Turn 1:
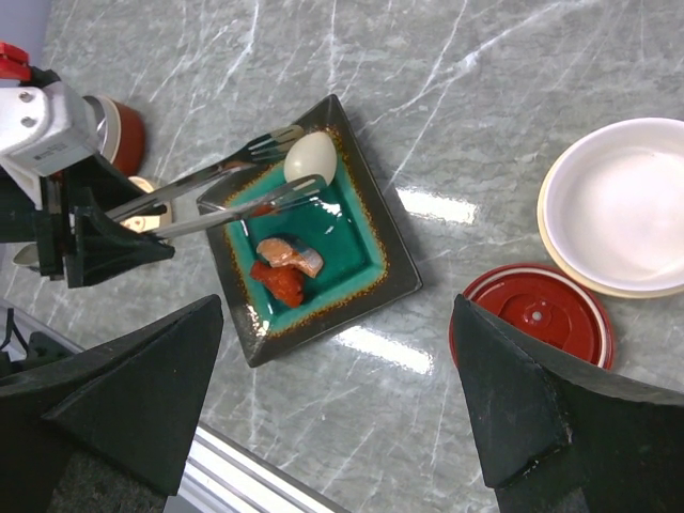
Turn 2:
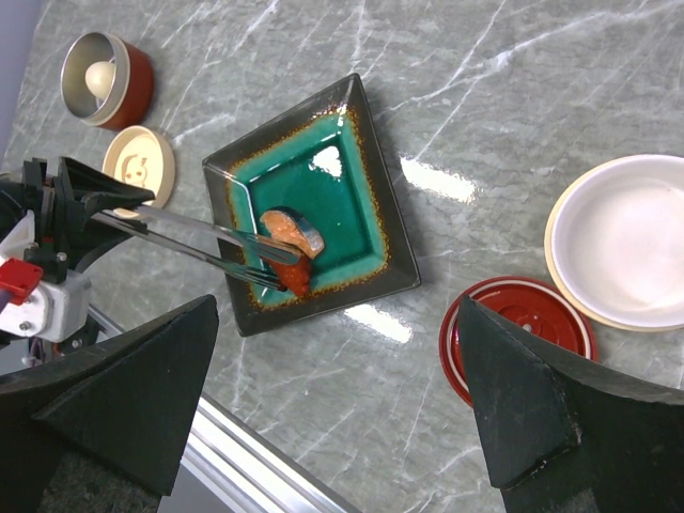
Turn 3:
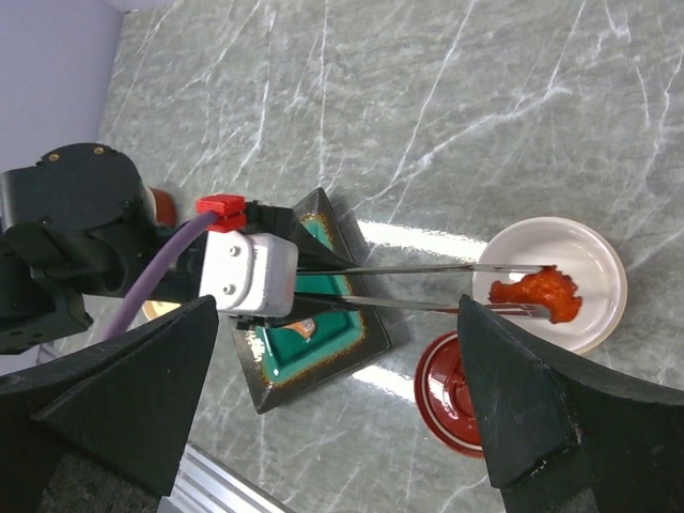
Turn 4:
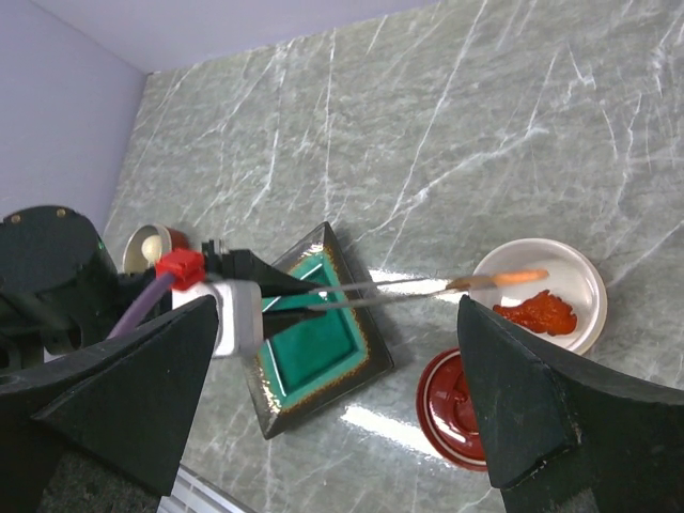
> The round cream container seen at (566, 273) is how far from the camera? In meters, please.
0.387 metres
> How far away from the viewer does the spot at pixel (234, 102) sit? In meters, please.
0.752 metres
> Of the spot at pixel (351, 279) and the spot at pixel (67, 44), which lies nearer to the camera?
The spot at pixel (351, 279)
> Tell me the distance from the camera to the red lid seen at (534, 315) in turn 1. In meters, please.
0.329 metres
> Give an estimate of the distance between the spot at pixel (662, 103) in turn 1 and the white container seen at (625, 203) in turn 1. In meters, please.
0.082 metres
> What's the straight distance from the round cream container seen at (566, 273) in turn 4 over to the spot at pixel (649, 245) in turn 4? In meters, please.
0.074 metres
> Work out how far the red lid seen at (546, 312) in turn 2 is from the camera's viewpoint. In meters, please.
0.330 metres
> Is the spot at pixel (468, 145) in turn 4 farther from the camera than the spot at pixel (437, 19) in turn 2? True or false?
True
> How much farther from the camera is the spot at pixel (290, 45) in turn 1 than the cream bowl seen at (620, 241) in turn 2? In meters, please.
0.162 metres
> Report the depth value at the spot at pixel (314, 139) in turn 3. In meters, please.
0.548 metres
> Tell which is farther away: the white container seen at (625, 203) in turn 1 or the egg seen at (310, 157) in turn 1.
The egg
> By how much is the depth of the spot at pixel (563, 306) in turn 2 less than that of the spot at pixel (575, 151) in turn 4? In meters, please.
0.100 metres
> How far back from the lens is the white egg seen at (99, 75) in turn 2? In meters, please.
0.527 metres
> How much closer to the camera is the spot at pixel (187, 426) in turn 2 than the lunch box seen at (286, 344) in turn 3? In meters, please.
0.396 metres
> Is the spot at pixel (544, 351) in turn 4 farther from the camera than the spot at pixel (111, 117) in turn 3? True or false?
False
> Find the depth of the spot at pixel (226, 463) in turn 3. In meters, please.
0.565 metres
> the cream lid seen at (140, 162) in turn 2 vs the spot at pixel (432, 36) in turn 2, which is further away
The cream lid seen at (140, 162) in turn 2
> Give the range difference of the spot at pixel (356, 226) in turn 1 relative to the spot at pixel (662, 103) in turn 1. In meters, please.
0.095 metres
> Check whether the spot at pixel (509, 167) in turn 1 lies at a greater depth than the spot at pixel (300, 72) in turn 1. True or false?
False
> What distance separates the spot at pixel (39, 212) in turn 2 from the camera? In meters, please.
0.285 metres
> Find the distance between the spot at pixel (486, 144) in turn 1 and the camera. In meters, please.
0.360 metres
